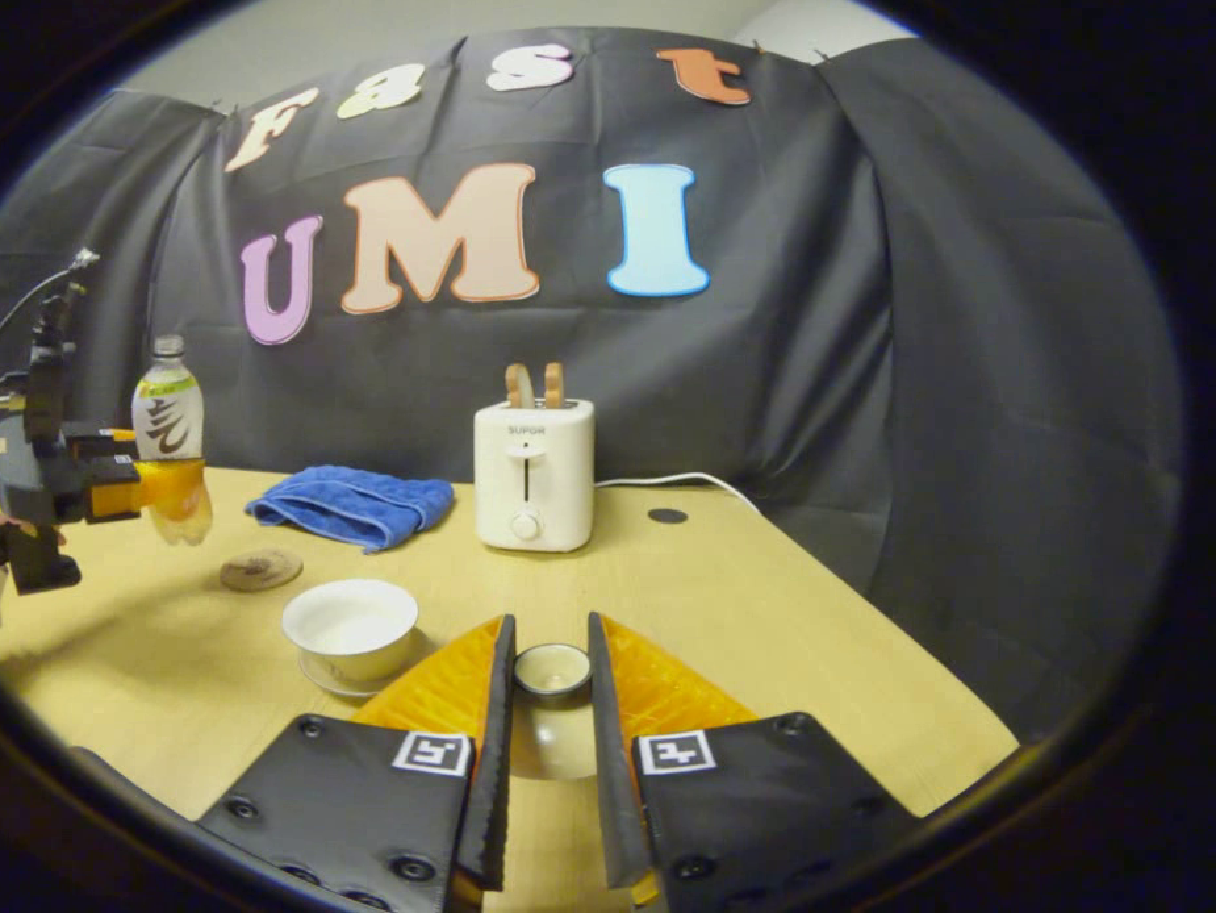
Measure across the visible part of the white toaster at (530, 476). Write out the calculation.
Real size ≈ 13.3 cm
Endpoints: (473, 476), (593, 476)
Size in pixels = 593 − 473 = 120 px
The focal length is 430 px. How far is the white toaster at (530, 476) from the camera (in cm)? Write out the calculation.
Distance = focal length × real size / size in pixels = 430 × 13.3 / 120 = 47.7 cm
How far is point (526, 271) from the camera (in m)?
0.71
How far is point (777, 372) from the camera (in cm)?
61.6
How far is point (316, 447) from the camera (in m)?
0.80
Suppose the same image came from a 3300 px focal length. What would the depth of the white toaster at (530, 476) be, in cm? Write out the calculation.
Distance = focal length × real size / size in pixels = 3300 × 13.3 / 120 = 365.8 cm
